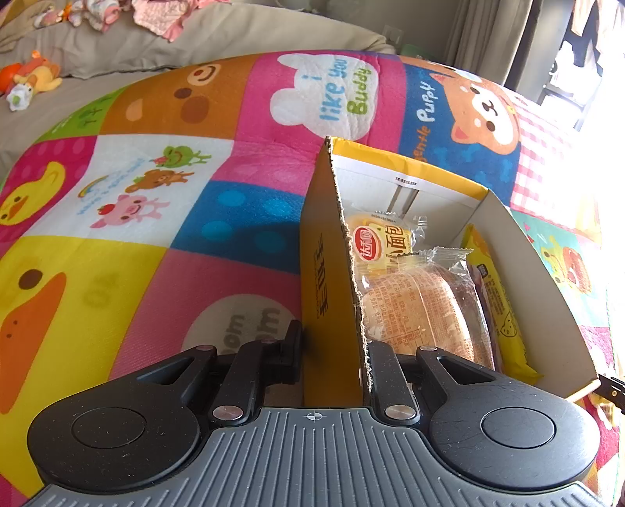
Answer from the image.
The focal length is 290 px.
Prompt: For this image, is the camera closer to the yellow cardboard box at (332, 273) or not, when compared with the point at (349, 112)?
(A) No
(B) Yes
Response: B

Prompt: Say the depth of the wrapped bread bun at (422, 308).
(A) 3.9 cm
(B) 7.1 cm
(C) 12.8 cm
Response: C

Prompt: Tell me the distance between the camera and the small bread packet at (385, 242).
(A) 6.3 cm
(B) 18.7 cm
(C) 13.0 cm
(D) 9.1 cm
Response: B

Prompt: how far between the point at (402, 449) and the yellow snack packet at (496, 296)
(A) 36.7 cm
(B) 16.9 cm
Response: B

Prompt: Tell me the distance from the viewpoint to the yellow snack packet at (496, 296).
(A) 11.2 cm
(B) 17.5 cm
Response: B

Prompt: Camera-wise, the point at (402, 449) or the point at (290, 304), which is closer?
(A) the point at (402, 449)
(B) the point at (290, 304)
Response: A

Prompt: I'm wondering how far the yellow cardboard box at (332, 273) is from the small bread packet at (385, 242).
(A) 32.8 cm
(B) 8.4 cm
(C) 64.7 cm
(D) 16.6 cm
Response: B

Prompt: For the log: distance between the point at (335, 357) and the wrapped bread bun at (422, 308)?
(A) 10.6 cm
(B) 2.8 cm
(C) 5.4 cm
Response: C

